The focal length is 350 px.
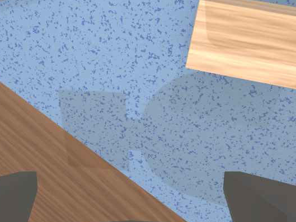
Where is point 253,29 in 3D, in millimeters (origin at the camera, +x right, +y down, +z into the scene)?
(35, -27, 115)

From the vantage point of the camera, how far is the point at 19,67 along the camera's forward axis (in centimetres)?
15.7

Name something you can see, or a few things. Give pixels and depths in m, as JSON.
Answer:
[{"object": "block", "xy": [254, 40], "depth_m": 0.116}]

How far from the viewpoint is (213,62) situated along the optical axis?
12.2 cm

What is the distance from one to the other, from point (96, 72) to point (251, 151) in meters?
0.078

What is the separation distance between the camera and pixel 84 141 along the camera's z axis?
0.559 ft

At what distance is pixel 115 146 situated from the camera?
6.65 inches

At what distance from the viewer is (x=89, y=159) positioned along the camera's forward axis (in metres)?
0.175

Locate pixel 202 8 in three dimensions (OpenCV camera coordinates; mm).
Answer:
(18, -34, 114)

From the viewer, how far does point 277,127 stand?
15.1 centimetres

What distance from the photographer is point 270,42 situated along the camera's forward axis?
0.381 ft

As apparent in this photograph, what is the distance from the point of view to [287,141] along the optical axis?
153mm
